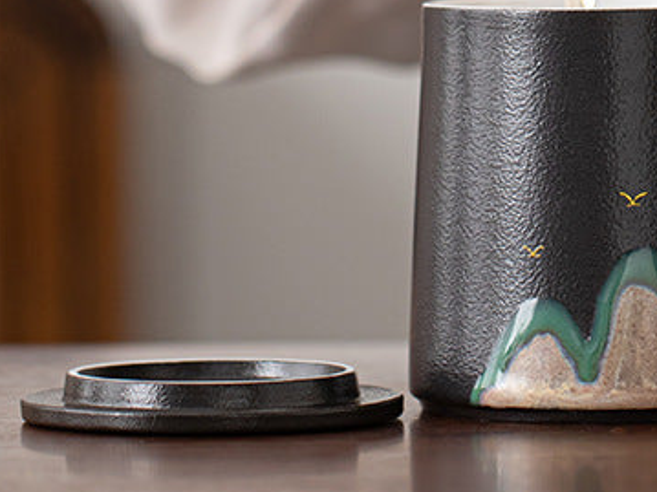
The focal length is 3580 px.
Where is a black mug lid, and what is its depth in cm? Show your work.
Position in the image: (211, 397)
Opposite edges: (21, 405), (401, 397)
Size in pixels = sqrt((401 - 21)^2 + (405 - 397)^2) = 380 px
Physical size: about 8.5 cm
Distance from the camera = focal length * physical size / size in pixels = 3580 * 8.5 / 380 = 80.1 cm
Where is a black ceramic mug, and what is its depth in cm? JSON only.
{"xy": [641, 205], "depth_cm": 79.5}
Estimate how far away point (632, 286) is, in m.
0.793
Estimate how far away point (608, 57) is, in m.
0.799
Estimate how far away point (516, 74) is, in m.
0.806
